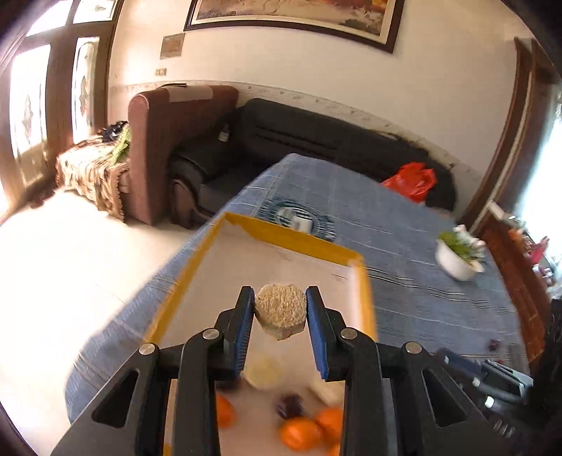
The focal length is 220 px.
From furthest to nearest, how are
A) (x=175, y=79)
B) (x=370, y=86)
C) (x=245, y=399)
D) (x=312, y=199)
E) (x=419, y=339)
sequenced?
(x=175, y=79) → (x=370, y=86) → (x=312, y=199) → (x=419, y=339) → (x=245, y=399)

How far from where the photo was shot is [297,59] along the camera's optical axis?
130.2 centimetres

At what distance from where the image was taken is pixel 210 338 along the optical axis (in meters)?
0.077

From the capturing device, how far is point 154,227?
1350 mm

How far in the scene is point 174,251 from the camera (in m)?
1.249

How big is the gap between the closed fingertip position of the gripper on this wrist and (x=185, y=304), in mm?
155

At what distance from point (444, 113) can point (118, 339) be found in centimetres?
215.0

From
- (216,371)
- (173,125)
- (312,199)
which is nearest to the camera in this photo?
(216,371)

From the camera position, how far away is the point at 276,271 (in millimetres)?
312

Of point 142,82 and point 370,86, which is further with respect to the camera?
point 142,82

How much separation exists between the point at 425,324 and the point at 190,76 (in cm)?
240.3

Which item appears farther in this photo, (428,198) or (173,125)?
(428,198)

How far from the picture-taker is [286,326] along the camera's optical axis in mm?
103

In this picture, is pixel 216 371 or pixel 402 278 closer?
pixel 216 371

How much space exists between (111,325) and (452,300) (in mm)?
594

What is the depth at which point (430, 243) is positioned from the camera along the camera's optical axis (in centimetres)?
49.0

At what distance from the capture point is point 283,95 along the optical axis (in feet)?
4.948

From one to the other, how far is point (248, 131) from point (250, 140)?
0.074 meters

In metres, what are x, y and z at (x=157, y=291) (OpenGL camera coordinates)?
(-0.157, -0.070, -0.239)

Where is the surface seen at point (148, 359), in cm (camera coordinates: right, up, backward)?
(-5.1, -4.8, -6.3)

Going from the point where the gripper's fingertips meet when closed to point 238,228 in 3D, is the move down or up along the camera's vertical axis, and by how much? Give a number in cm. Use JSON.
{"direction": "up", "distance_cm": 4.7}

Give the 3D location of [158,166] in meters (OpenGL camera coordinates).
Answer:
(-0.745, 0.435, -1.134)

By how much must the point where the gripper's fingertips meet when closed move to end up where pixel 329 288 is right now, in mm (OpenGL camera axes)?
(74, -43, -180)

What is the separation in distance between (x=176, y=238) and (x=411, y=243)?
1.334 m

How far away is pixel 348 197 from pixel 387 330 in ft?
1.284

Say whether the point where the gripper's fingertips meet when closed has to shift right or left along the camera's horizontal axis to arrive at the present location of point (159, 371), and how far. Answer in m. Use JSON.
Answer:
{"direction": "left", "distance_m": 0.047}

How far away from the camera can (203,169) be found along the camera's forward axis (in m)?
1.165
